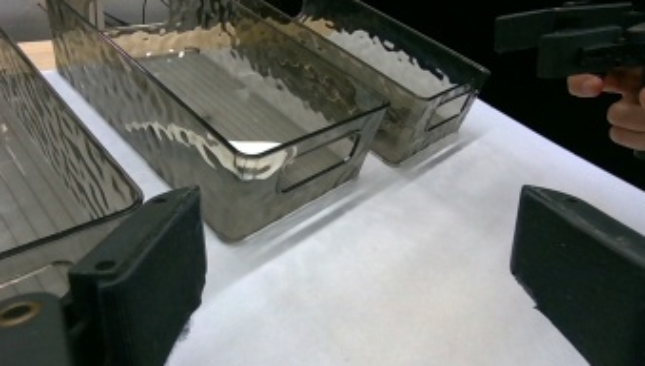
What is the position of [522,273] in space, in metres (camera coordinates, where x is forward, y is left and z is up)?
(0.087, -0.043, -0.019)

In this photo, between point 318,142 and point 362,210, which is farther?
point 362,210

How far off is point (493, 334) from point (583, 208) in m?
0.231

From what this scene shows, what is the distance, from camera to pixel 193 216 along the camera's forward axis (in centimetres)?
9.3

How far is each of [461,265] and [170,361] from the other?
217 mm

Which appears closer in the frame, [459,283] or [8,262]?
[8,262]

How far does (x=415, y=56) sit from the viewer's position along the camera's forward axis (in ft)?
1.652

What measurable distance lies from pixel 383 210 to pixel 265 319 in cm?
14.5

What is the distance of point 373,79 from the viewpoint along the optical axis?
37.5 cm

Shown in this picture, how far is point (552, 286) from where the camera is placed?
7.9cm

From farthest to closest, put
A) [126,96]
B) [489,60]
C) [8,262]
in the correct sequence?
[489,60], [126,96], [8,262]

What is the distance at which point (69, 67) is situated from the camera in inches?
13.85

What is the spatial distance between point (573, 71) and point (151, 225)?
0.235 meters

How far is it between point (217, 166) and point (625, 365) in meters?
0.217

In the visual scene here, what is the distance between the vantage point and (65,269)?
177mm

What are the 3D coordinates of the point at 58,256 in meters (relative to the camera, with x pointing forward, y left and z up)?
(0.168, 0.107, -0.030)

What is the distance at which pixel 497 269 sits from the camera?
1.072 feet

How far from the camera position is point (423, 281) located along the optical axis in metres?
0.297

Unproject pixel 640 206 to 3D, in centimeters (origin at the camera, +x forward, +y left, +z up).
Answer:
(47.6, -37.3, -2.8)

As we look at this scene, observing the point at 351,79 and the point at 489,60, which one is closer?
the point at 351,79

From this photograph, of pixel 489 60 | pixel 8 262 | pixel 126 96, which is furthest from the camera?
pixel 489 60

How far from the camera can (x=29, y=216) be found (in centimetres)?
25.0

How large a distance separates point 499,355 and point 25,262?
0.265 metres
